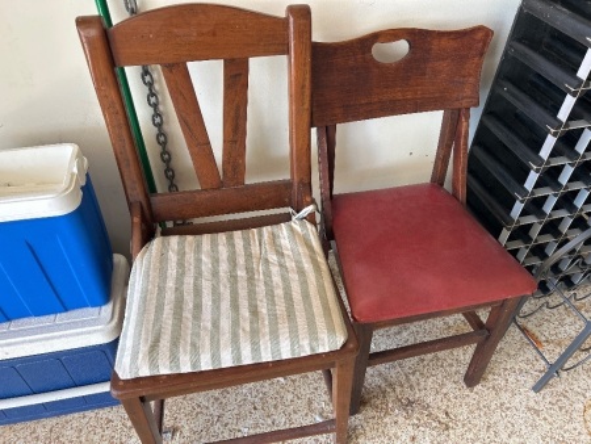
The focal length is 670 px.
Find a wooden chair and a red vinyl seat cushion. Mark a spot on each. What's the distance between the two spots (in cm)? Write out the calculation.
Wooden chair: pixel (416, 218), depth ≈ 148.8 cm
Red vinyl seat cushion: pixel (419, 255), depth ≈ 140.1 cm
Gap across the image ≈ 7.8 cm
Depth gap = 148.8 − 140.1 = 8.7 cm
Distance = √(gap across the image² + depth gap²) = √(7.8² + 8.7²) = 11.7 cm
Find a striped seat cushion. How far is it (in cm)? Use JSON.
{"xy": [229, 301], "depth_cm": 126.4}
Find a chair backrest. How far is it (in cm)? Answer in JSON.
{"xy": [401, 89], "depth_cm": 141.0}
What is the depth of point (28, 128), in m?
1.46
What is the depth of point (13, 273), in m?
1.32
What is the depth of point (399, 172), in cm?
176.1
